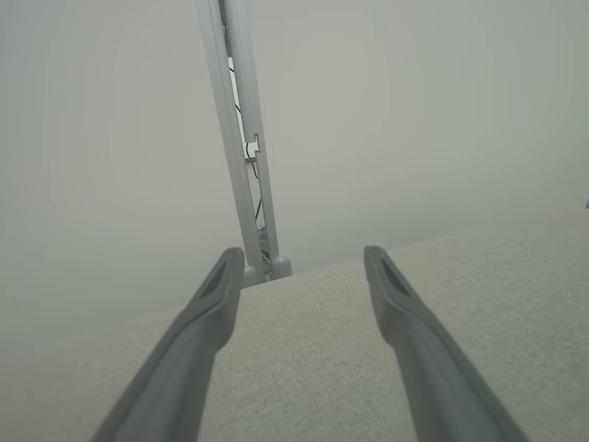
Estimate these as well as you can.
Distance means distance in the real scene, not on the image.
> If I drew a straight line from the point at [246, 177] to the point at [361, 350], how long would it be?
420 millimeters
> Does the point at [361, 350] or the point at [196, 112] sit farther from the camera?
the point at [196, 112]
> What depth does the camera see the point at [210, 235] at?
597 millimeters
